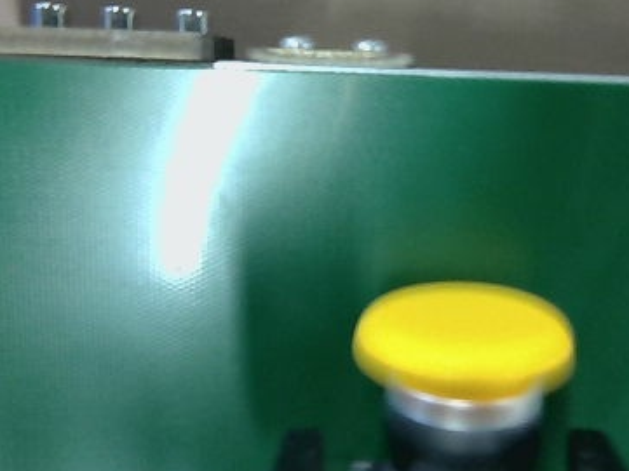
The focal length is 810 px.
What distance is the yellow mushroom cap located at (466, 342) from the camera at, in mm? The depth is 145 millimeters.
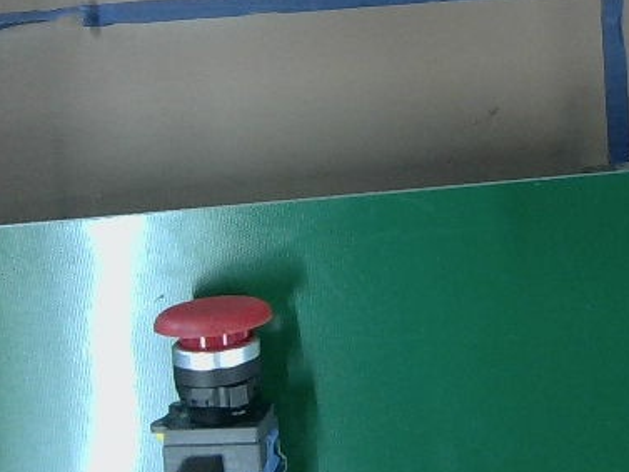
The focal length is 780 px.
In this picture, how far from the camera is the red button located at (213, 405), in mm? It's roughly 276 millimeters from the lens.
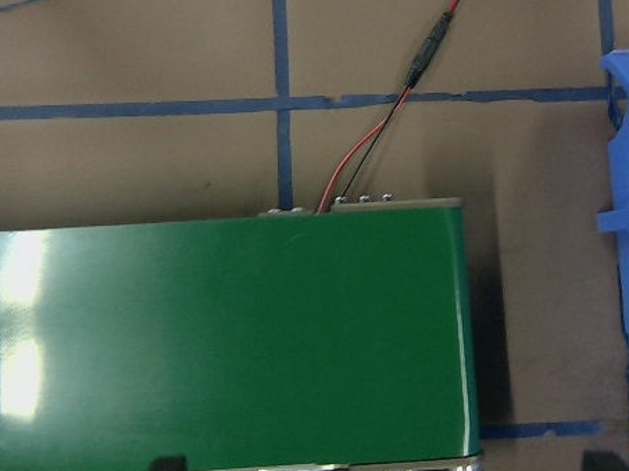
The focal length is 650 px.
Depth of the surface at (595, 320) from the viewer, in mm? Approximately 452 millimeters.
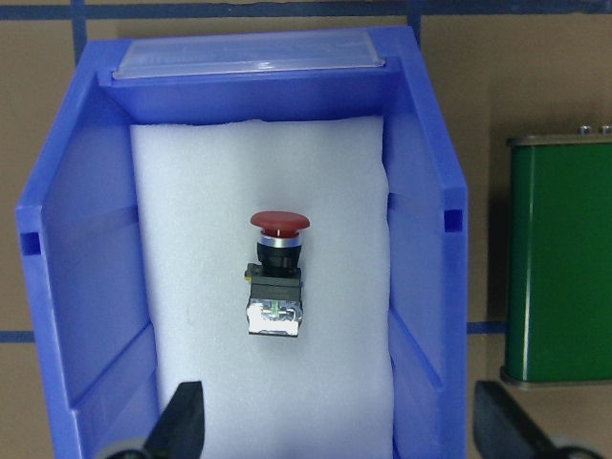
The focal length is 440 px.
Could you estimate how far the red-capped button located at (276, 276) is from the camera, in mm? Looks like 284 millimeters.
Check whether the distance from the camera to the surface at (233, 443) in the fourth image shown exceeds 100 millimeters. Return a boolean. True
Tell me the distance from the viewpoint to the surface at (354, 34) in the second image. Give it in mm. Roughly 346 millimeters.
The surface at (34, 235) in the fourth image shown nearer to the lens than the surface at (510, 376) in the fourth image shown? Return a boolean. True
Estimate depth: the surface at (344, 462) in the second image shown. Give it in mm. It's 285 millimeters away.
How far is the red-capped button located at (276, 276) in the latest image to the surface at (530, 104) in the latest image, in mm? That's roughly 226 millimeters.
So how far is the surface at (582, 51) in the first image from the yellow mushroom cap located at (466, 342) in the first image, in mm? I'd say 111 millimeters.
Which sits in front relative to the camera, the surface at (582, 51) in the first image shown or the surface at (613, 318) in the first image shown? The surface at (613, 318) in the first image shown is the nearer one.
